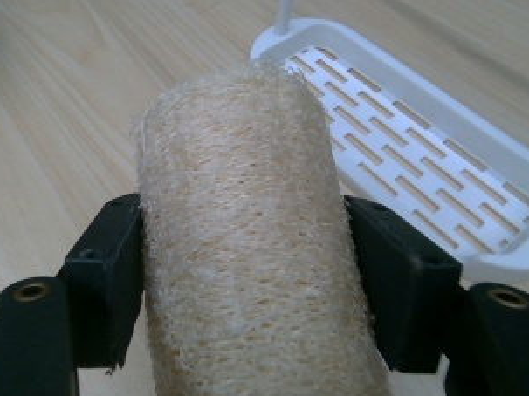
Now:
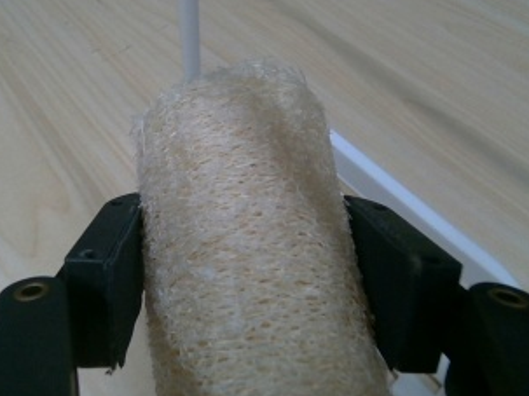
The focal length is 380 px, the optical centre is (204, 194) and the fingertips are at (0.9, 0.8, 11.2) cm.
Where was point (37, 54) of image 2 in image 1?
[140, 7]
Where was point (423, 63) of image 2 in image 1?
[474, 21]
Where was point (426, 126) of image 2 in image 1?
[478, 70]
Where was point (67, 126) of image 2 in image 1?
[170, 60]
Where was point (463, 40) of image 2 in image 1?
[511, 4]
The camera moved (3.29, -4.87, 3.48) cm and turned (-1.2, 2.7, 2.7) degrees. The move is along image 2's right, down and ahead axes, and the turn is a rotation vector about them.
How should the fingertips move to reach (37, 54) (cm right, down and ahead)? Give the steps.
In image 1: (140, 7)
Lens distortion: small
Without the rotation = (140, 7) rotated by (1.2, -2.7, -2.7) degrees = (111, -1)
Parallax in x = 111 - 37 = 74 px
Pixels from centre = 111 - 204 = -93 px
Depth = (focal length * move right - pixels from centre * move ahead) / parallax = (380 * 3.29 - (-93) * 3.48) / 74 = (1250.2 - (-323.64)) / 74 = 1573.84 / 74 = 21.3 cm
Right of the camera = (x - centre x) * depth / focal length = (37 - 204) * 21.3 / 380 = -9.4 cm
Down from the camera = (y - centre y) * depth / focal length = (54 - 194) * 21.3 / 380 = -7.8 cm
Offset = (right, down, depth) - fingertips = (-9.4, -7.8, 21.3) - (0.9, 0.8, 11.2) = (-10.3, -8.6, 10.1) cm
Between the fingers? no
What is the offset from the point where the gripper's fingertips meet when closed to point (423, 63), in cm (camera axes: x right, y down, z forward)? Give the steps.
In image 1: (474, 21)
Lens distortion: small
Without the rotation = (474, 21) rotated by (1.2, -2.7, -2.7) degrees = (442, 5)
Parallax in y = 5 - 63 = -58 px
Pixels from centre = 5 - 194 = -189 px
Depth = (focal length * move down - pixels from centre * move ahead) / parallax = (380 * (-4.87) - (-189) * 3.48) / (-58) = (-1850.6 - (-657.72)) / (-58) = -1192.88 / (-58) = 20.6 cm
Right of the camera ≈ 12.0 cm
Down from the camera ≈ -7.2 cm
Offset = (right, down, depth) - fingertips = (12.0, -7.2, 20.6) - (0.9, 0.8, 11.2) = (11.1, -8.0, 9.4) cm
Between the fingers? no
